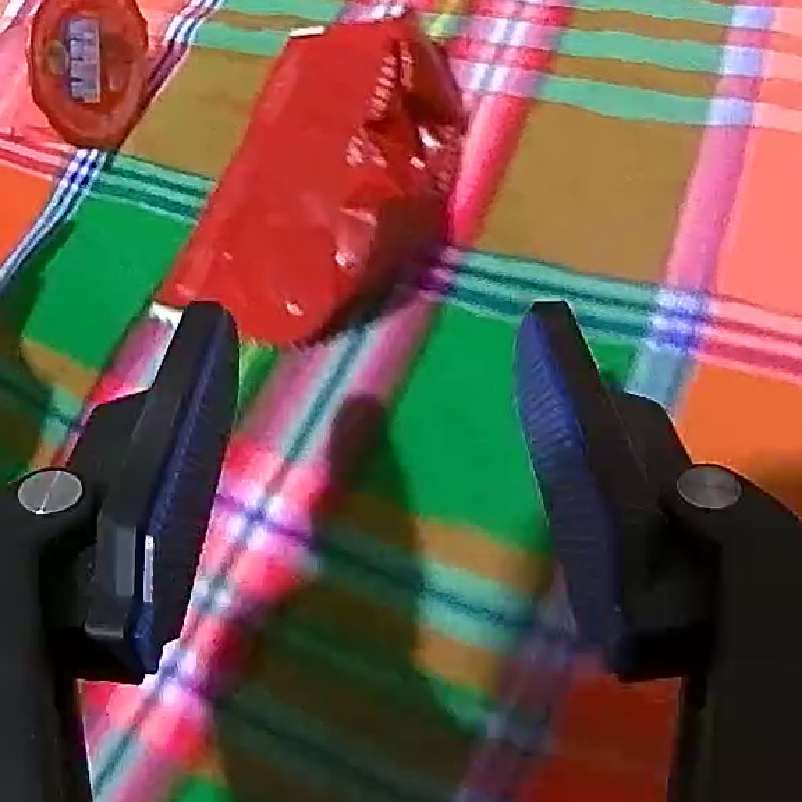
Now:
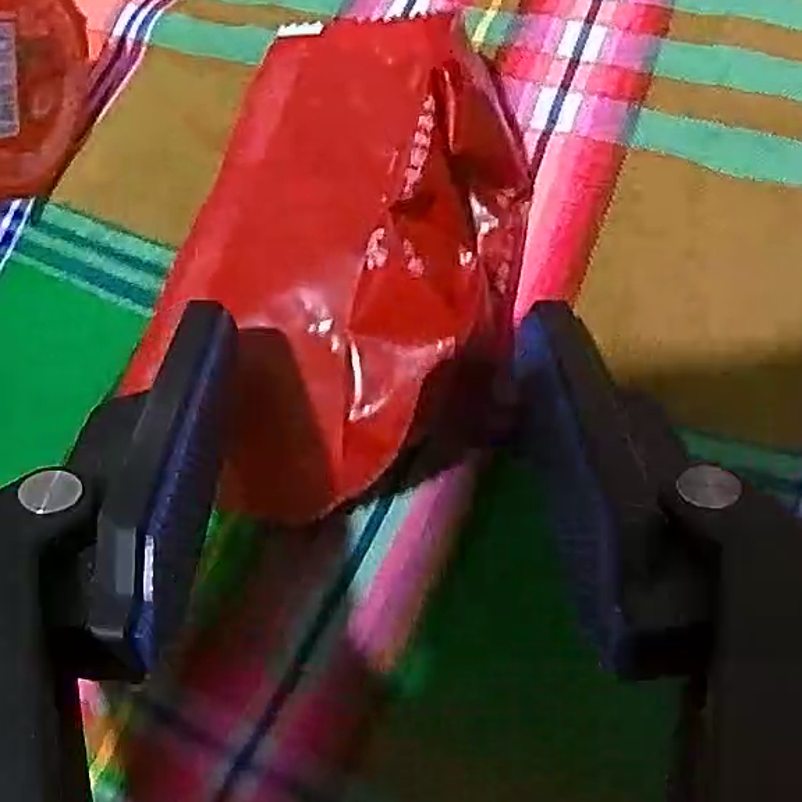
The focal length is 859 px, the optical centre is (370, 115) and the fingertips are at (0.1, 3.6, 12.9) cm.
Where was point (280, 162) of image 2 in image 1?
[289, 120]
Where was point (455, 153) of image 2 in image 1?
[411, 93]
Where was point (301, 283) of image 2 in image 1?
[302, 194]
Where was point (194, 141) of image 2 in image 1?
[227, 109]
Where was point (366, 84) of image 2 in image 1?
[352, 66]
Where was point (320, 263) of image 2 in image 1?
[315, 182]
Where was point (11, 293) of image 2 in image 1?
[87, 218]
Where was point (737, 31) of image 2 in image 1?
[620, 21]
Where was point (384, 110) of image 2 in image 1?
[363, 82]
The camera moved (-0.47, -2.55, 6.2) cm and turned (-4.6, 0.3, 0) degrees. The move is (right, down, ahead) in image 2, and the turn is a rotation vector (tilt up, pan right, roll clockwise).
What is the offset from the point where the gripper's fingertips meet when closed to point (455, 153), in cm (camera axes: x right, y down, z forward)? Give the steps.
Same point in image 1: (411, 93)
Lens distortion: small
Corrected for the turn = (411, 93) rotated by (4.6, -0.3, 0) degrees = (407, 24)
Disparity in y = 24 − 153 = -129 px
Pixels from centre = 24 − 115 = -91 px
Depth = (focal length × move down − pixels from centre × move ahead) / disparity = (859 × (-2.55) − (-91) × 6.2) / (-129) = (-2190.45 − (-564.2)) / (-129) = -1626.25 / (-129) = 12.6 cm
Right of the camera = (x − centre x) × depth / focal length = (455 − 370) × 12.6 / 859 = 1.2 cm
Down from the camera = (y − centre y) × depth / focal length = (153 − 115) × 12.6 / 859 = 0.6 cm
From the fingertips = (right, down, depth) − fingertips = (1.2, 0.6, 12.6) − (0.1, 3.6, 12.9) = (1.1, -3.0, -0.3) cm
Between the fingers? no
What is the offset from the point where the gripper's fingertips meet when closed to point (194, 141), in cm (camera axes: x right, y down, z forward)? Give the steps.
Same point in image 1: (227, 109)
Lens distortion: small
Corrected for the turn = (227, 109) rotated by (4.6, -0.3, 0) degrees = (222, 40)
Disparity in y = 40 − 141 = -101 px
Pixels from centre = 40 − 115 = -75 px
Depth = (focal length × move down − pixels from centre × move ahead) / disparity = (859 × (-2.55) − (-75) × 6.2) / (-101) = (-2190.45 − (-465)) / (-101) = -1725.45 / (-101) = 17.1 cm
Right of the camera = (x − centre x) × depth / focal length = (194 − 370) × 17.1 / 859 = -3.5 cm
Down from the camera = (y − centre y) × depth / focal length = (141 − 115) × 17.1 / 859 = 0.5 cm
From the fingertips = (right, down, depth) − fingertips = (-3.5, 0.5, 17.1) − (0.1, 3.6, 12.9) = (-3.6, -3.1, 4.2) cm
Between the fingers? no
